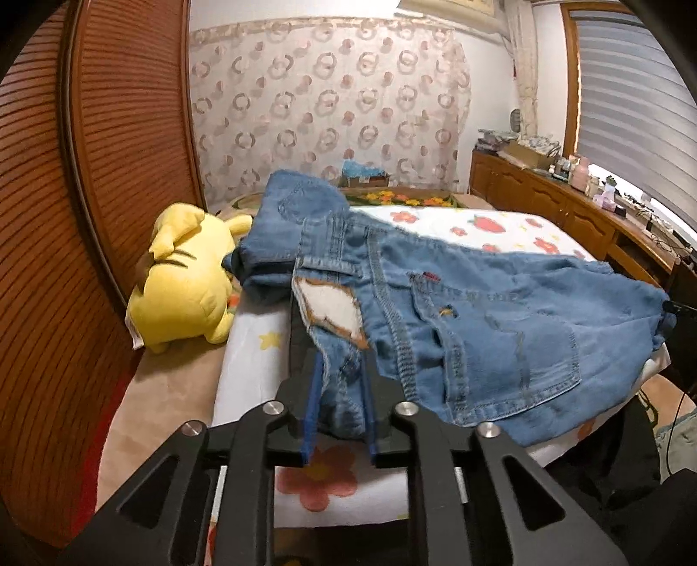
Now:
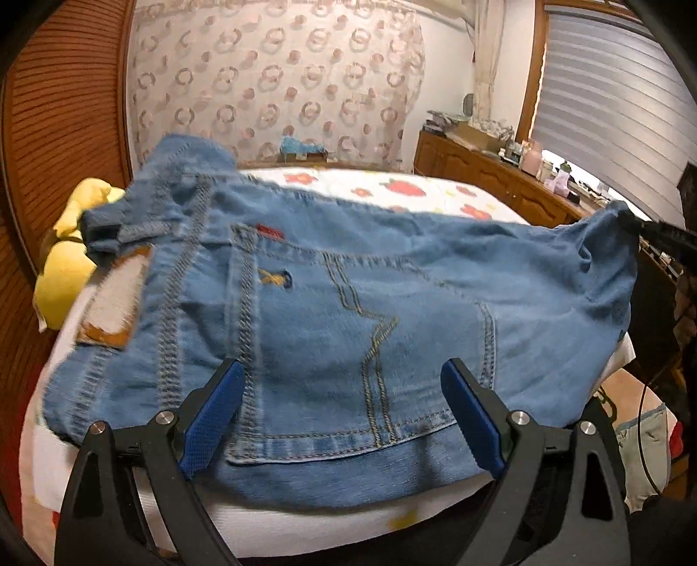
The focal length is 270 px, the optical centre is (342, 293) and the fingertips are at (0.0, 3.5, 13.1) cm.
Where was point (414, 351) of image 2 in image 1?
[536, 351]
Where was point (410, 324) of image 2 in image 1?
[531, 335]
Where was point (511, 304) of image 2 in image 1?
[582, 324]
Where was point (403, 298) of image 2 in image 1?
[521, 321]
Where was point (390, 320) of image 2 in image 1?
[520, 332]
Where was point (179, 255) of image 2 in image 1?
[378, 293]
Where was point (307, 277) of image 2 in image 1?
[464, 309]
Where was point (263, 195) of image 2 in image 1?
[415, 247]
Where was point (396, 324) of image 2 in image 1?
[524, 334]
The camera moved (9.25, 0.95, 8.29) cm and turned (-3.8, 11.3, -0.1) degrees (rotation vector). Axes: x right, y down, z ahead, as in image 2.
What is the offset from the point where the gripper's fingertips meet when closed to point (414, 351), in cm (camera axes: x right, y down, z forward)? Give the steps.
Same point in image 1: (536, 351)
Lens distortion: too large to triangulate
Depth: about 15.4 cm
Right of the camera: about 4.3 cm
Down from the camera: about 3.5 cm
Offset = (right, down, depth) - fingertips = (4.3, 3.5, 15.4) - (0.0, 3.5, 13.1) = (4.3, 0.0, 2.3) cm
Is that point where the fingertips would close? no
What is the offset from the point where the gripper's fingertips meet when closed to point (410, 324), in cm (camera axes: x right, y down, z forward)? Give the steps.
Same point in image 1: (531, 335)
Lens distortion: too large to triangulate
Depth: about 17.0 cm
Right of the camera = (x - centre x) * depth / focal length = (410 - 342) * 17.0 / 270 = 4.3 cm
Down from the camera = (y - centre y) * depth / focal length = (324 - 293) * 17.0 / 270 = 2.0 cm
Offset = (right, down, depth) - fingertips = (4.3, 2.0, 17.0) - (0.0, 3.5, 13.1) = (4.3, -1.5, 3.9) cm
Is that point where the fingertips would close? no
